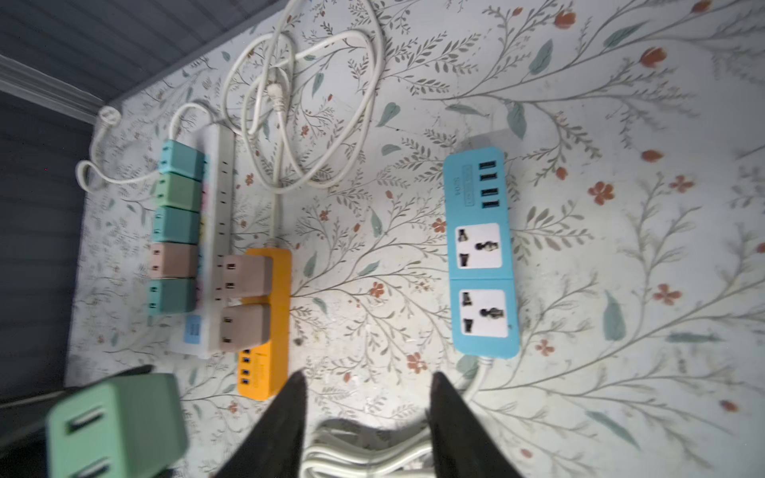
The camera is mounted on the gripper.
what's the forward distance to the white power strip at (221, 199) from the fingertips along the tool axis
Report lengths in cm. 29.9 centimeters
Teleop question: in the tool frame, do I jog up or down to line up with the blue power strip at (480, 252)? Down
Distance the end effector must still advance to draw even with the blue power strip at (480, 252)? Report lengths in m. 0.132 meters
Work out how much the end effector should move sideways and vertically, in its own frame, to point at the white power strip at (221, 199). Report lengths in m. Left: 0.214 meters; down: 0.041 meters
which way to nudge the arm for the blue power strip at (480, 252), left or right Right
